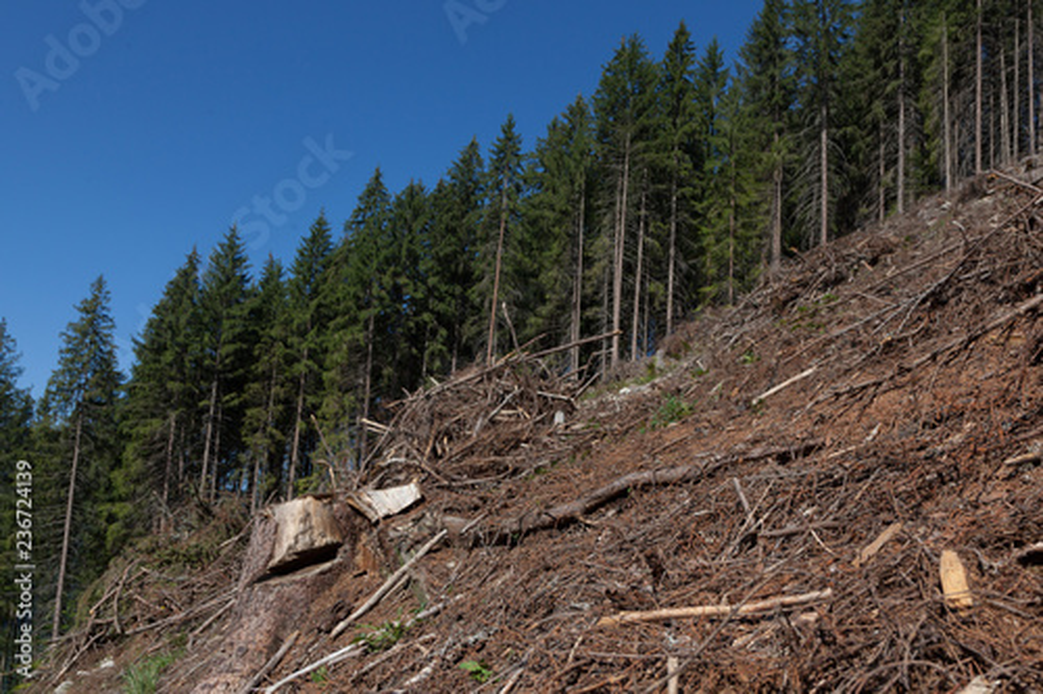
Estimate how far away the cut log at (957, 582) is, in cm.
233.4
